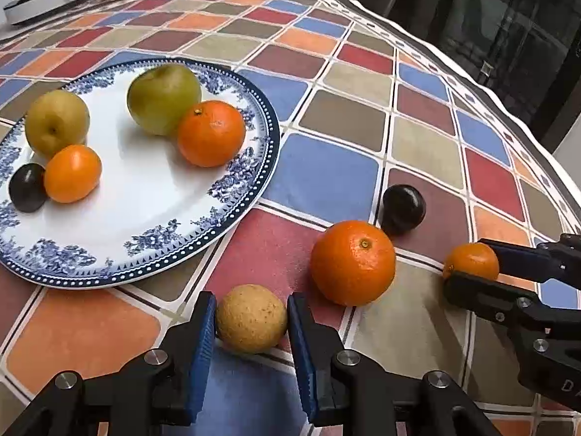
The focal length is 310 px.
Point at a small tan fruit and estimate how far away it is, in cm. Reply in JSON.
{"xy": [250, 317], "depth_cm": 10.7}
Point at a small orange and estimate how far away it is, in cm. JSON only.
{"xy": [352, 261], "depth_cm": 11.9}
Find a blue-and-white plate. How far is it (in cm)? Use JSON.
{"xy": [154, 210], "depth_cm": 16.1}
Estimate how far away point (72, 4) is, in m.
0.456
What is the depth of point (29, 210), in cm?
15.0
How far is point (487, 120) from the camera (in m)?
0.269
